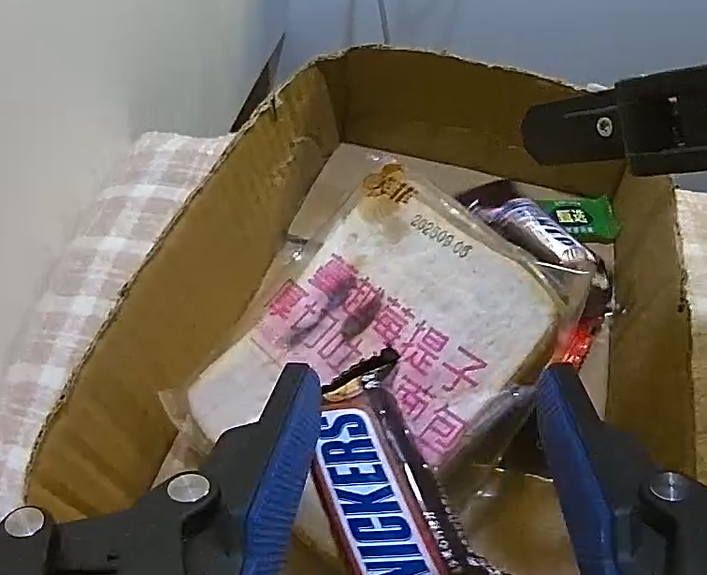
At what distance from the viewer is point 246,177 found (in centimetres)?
23.2

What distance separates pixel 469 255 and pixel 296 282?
0.056m

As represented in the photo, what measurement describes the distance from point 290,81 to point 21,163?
0.449 ft

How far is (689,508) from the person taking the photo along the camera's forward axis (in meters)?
0.067

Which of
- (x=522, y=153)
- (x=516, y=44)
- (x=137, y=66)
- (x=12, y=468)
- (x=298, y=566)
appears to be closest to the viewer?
(x=298, y=566)

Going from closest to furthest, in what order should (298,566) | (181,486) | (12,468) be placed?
1. (181,486)
2. (298,566)
3. (12,468)

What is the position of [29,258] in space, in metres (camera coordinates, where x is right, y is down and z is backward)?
(-0.163, -0.010, -0.256)

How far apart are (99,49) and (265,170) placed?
0.466 feet

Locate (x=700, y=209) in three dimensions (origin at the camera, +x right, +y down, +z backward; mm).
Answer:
(203, -43, -292)

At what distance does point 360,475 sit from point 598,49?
676 mm

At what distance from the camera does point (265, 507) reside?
0.084 m

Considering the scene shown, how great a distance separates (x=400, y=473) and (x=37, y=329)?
19.4 centimetres

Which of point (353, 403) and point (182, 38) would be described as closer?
point (353, 403)

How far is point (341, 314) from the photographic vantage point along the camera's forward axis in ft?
0.581

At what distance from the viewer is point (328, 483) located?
13.4 cm

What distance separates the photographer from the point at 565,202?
278mm

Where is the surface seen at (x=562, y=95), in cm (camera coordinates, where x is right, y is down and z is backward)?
(10.1, -9.3, -25.7)

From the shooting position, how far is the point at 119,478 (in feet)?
0.565

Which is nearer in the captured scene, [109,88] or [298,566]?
[298,566]

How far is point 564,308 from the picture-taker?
170 millimetres

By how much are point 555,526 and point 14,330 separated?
25.0cm

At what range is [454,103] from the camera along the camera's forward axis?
0.280 metres

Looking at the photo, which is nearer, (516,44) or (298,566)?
(298,566)
